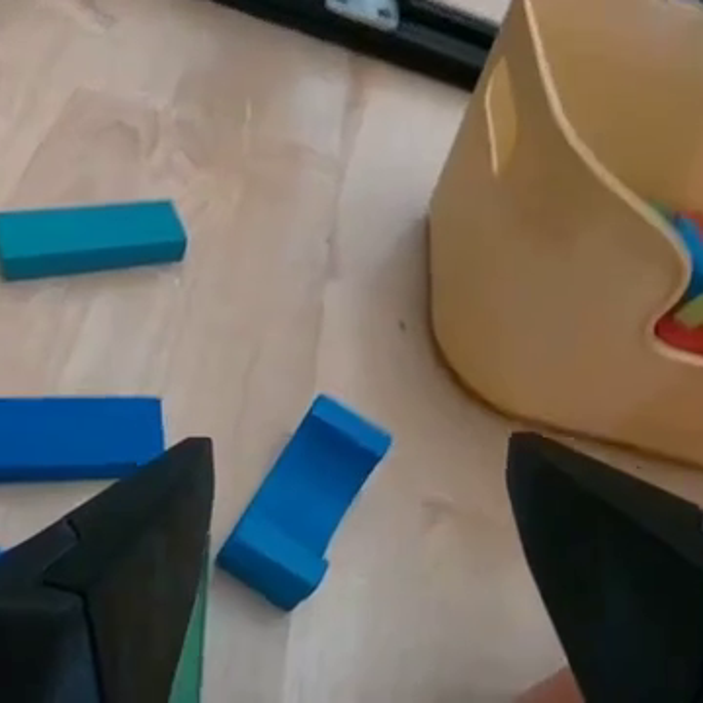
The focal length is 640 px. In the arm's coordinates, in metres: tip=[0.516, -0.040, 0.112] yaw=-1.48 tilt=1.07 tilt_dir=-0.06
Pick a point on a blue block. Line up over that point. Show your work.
Blue block: at (274, 549)
Going straight down, the gripper lands at: (234, 636)
Gap right in the image ≈ 0.005 m
Gap up in the image ≈ 0.017 m
Image right, in the arm's axes = (cos(yaw), sin(yaw)) = (cos(-1.48), sin(-1.48)) = (0.091, -0.996)
Image up, in the arm's axes = (-sin(yaw), cos(yaw)) = (0.996, 0.091)
Move = gap right × image right + gap up × image up = 0.005 × (0.091, -0.996) + 0.017 × (0.996, 0.091) = (0.017, -0.003) m
Goal = tip + move = (0.516, -0.040) + (0.017, -0.003) = (0.533, -0.043) m
Distance to move = √(0.017² + (-0.003)²) = 0.017 m
Lined up already (within 0.02 m)? 0.017 < 0.02, so yes
